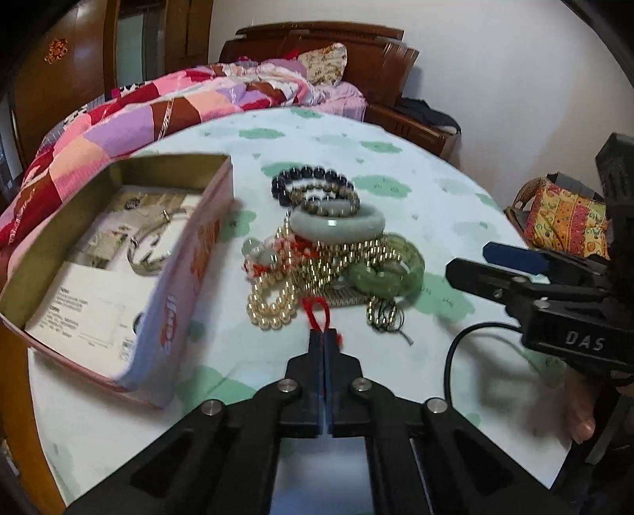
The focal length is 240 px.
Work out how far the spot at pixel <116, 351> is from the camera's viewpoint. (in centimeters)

10.3 cm

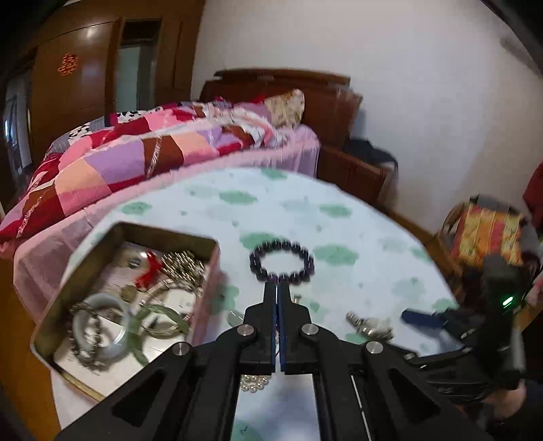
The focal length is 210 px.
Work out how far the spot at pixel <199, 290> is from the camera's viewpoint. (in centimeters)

21.1 cm

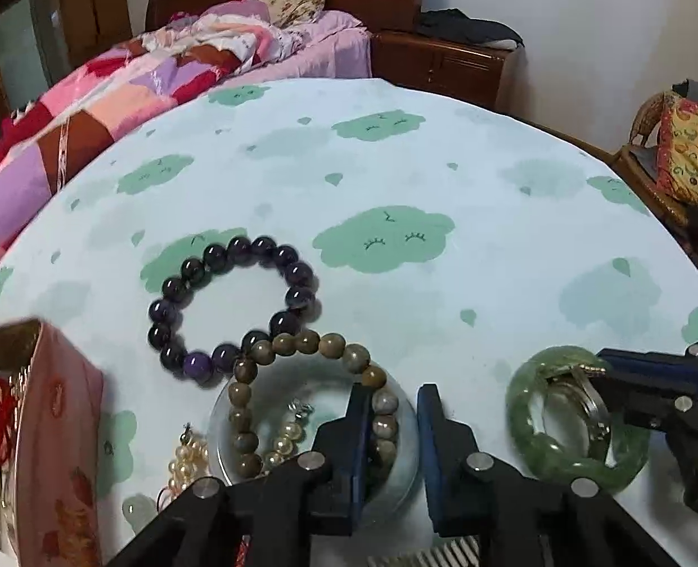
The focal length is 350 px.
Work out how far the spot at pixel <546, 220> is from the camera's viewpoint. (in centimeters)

17.4 cm

